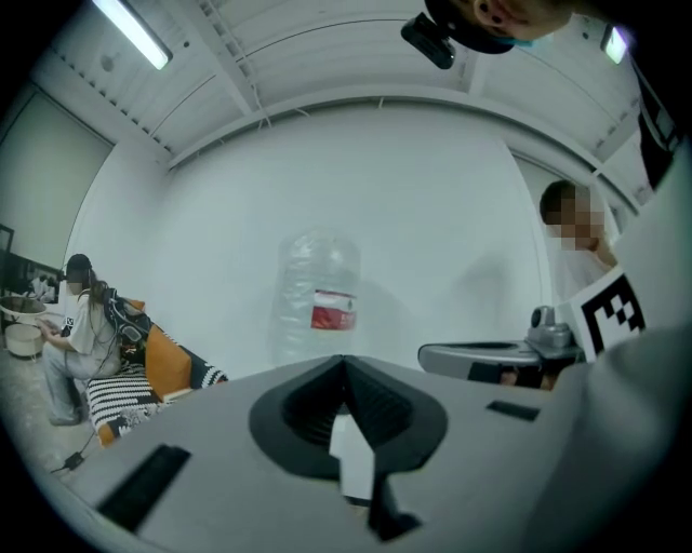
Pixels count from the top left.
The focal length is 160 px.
How far does the camera sit from the spot at pixel (x=249, y=324), in centimetres? Just the number.
75.8

Along the viewing direction, how far away is the spot at pixel (x=319, y=131), in centimetres? Just the number.
101.5

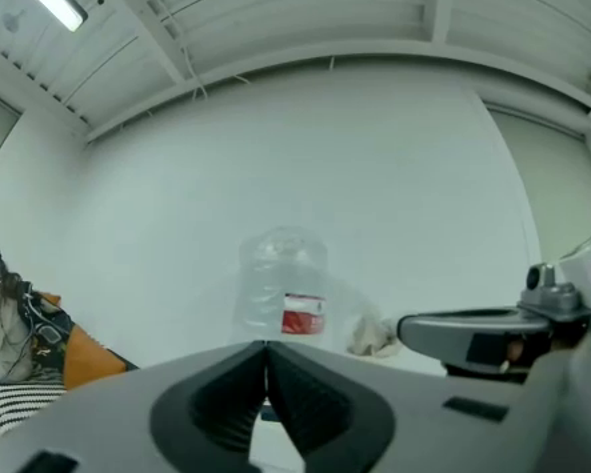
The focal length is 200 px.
How far does the camera sit from the spot at pixel (x=284, y=93), in centimetres? Just the number.
122.9

Along the viewing direction, how far away is the spot at pixel (x=210, y=103), in centimetres? Just the number.
140.7

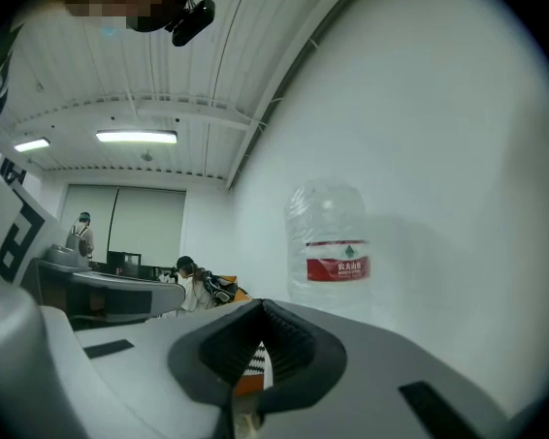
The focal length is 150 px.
How far does the camera sit from the spot at pixel (x=248, y=118), in centimetres? Just the number.
160.0

Along the viewing direction, how far away is the spot at pixel (x=300, y=137), in centimetres? Just the number.
102.2

